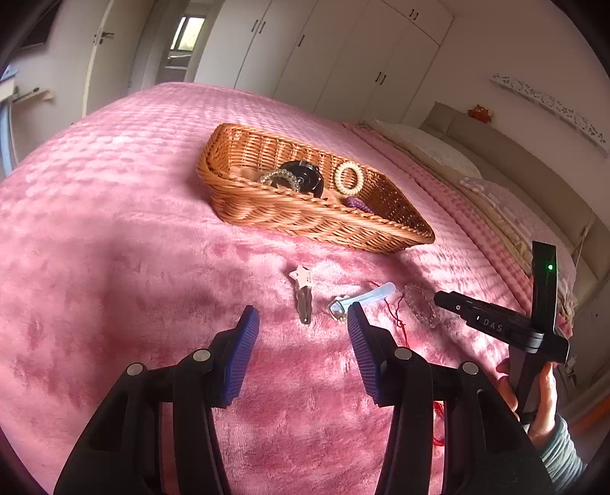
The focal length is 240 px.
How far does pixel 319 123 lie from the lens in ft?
3.218

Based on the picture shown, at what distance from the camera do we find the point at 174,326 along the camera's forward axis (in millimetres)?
128

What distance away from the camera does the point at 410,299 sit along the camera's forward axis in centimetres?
24.9

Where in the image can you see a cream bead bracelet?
(336, 175)

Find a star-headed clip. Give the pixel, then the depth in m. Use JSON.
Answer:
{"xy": [302, 293], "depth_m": 0.194}

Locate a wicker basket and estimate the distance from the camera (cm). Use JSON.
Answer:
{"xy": [305, 225], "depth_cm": 24.0}

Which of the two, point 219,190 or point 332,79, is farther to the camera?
point 332,79

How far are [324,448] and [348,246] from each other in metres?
0.221

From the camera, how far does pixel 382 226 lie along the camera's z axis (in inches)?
8.78

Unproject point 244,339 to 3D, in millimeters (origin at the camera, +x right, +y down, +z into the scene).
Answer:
(-25, 37, 91)

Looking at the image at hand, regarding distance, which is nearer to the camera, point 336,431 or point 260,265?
point 336,431

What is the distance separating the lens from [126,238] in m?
0.154

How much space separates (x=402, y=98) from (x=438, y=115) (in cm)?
65.9

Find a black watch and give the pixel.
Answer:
(301, 177)

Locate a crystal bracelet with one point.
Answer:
[278, 175]

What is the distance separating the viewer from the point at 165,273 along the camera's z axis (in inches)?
5.99

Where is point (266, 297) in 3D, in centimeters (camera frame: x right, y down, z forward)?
(-2.9, 3.5, 17.8)

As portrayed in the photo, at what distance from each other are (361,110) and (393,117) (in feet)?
1.314

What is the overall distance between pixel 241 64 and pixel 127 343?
208.3cm

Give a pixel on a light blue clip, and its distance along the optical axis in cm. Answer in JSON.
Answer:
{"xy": [366, 297], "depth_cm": 21.5}

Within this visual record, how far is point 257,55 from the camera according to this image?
1.374 m

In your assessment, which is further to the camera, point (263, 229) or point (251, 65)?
point (251, 65)

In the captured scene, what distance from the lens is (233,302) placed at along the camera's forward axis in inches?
6.38
